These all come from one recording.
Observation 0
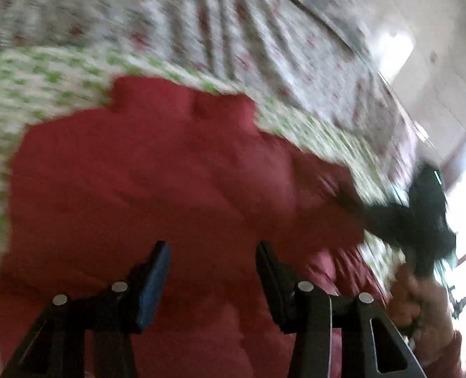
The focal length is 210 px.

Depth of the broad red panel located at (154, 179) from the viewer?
22.9 centimeters
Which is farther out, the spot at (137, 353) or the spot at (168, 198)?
the spot at (168, 198)
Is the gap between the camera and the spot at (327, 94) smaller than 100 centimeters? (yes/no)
yes
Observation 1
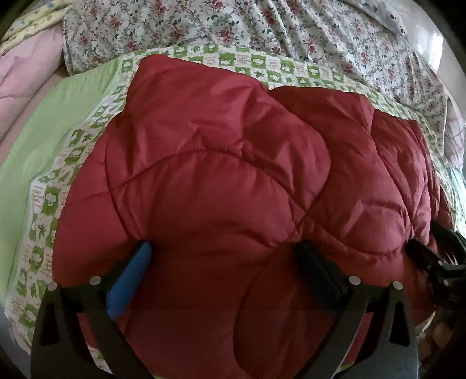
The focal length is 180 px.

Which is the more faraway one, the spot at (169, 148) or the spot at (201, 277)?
the spot at (169, 148)
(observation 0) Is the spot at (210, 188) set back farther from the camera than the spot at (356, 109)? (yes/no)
no
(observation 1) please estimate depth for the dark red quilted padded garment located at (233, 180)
10.1 centimeters
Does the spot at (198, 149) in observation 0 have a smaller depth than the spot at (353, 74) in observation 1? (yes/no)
yes
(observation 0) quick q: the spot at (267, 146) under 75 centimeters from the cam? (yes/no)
yes
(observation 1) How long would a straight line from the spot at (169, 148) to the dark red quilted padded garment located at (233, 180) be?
4.7 centimeters
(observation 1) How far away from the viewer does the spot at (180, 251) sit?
9.4 centimeters
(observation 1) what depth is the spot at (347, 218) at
8.7 centimeters
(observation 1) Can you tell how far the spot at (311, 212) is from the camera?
9.8 centimeters
